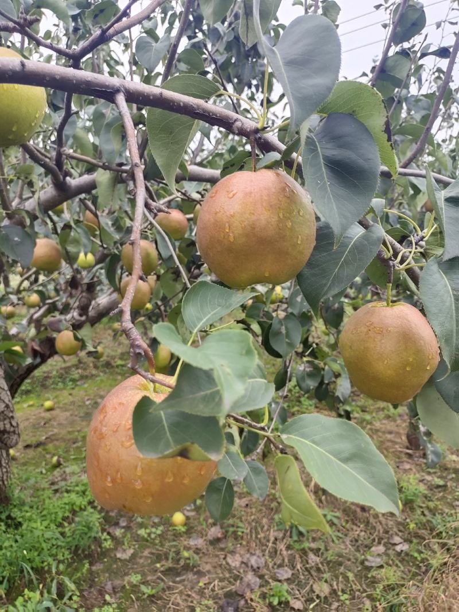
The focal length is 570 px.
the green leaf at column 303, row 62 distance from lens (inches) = 16.0
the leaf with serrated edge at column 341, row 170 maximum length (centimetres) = 10.1
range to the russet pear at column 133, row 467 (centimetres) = 39.6
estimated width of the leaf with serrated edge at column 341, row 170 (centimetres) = 5.8
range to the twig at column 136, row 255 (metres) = 0.382
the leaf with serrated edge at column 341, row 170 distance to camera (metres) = 0.446
